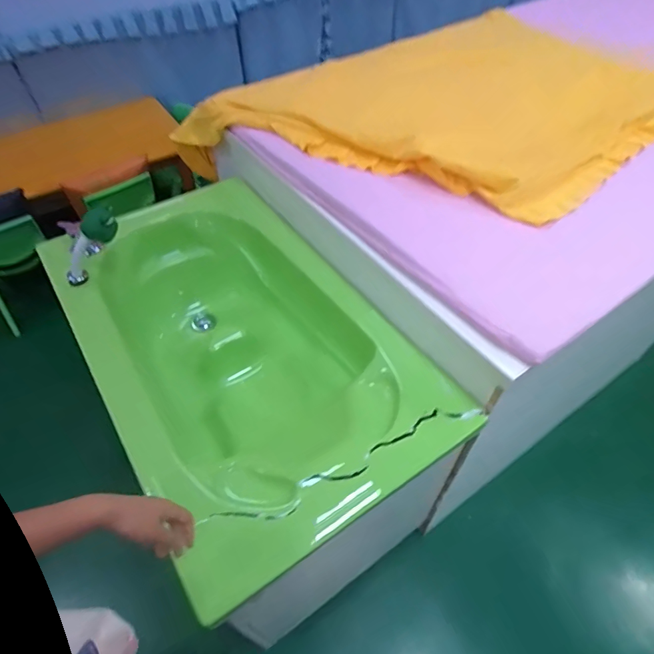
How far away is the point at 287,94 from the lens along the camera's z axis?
1.199m

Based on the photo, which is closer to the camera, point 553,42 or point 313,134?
point 313,134

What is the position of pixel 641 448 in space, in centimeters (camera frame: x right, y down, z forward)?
(128.7, 49.8, 184.7)

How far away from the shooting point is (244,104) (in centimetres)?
120.1

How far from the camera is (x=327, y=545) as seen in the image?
1.067 m

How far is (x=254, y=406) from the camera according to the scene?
1.089m

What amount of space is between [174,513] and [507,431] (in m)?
1.324

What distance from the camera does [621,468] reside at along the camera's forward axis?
1.810 metres

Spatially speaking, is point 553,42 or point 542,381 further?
point 542,381

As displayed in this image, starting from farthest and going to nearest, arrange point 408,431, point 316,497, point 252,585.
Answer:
point 408,431
point 316,497
point 252,585

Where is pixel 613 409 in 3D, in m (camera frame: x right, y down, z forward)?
(1.258, 0.361, 1.977)

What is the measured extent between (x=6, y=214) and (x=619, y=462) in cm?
243.3

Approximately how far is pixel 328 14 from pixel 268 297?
75.40 inches

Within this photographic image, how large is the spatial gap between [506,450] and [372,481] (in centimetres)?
103.1

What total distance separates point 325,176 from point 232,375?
527mm

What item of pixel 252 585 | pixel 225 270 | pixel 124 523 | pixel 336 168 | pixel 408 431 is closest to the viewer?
pixel 124 523

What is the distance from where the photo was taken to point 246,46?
90.67 inches

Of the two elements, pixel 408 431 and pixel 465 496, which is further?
pixel 465 496

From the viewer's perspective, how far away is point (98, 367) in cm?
110.5

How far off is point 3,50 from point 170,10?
64.2cm

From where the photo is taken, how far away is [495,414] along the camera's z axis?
156.8cm

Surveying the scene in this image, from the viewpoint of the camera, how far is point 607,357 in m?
1.543

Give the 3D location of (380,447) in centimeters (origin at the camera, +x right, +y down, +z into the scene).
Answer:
(9.3, 20.9, 77.9)
